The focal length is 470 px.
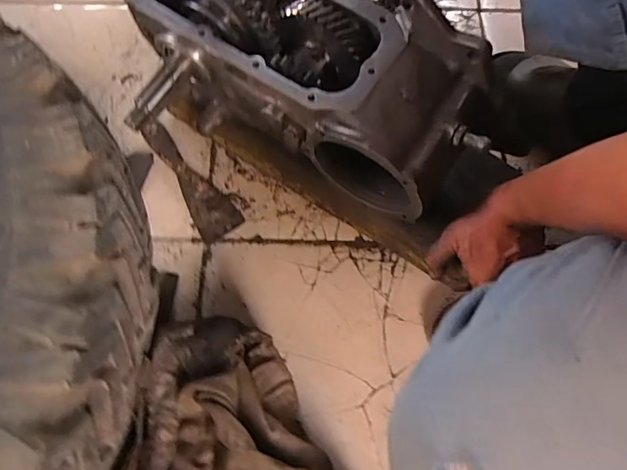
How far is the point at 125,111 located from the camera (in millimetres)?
665

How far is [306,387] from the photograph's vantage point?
0.54 metres

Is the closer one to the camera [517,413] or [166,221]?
[517,413]

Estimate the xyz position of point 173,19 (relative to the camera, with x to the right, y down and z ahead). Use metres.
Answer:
(-0.131, -0.201, 0.439)

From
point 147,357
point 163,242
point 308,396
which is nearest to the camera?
point 147,357

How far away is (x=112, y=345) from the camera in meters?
0.40

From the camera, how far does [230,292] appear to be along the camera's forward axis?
57.4 centimetres

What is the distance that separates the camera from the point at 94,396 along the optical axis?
14.97 inches

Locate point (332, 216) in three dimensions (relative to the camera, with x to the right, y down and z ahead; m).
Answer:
(0.024, -0.024, 0.615)

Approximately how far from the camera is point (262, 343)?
481mm

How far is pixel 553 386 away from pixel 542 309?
40 millimetres

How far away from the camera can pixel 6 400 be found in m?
0.34

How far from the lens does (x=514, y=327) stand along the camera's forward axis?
0.728 feet

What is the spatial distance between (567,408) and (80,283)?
35.5 cm

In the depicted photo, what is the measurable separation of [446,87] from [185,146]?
0.36 metres

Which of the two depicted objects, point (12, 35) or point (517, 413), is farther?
point (12, 35)

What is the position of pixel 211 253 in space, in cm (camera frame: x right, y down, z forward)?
(-12.9, 2.3, 60.0)

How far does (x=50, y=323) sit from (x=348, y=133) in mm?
290

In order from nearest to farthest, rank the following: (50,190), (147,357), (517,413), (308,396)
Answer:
(517,413), (50,190), (147,357), (308,396)

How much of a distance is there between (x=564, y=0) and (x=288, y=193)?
1.267 ft

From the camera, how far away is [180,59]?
46.9 centimetres

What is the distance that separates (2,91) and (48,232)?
0.16m

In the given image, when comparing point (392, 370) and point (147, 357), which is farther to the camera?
point (392, 370)
